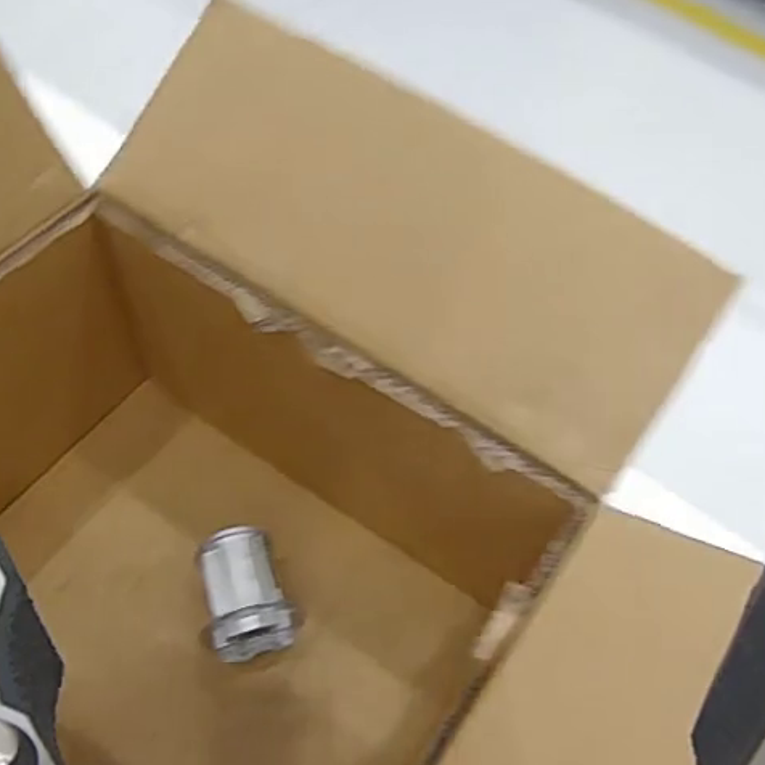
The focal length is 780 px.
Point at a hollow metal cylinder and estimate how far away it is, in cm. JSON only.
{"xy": [251, 613], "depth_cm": 41.0}
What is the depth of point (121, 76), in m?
1.546
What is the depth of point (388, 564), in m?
0.483
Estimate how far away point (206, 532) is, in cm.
47.8
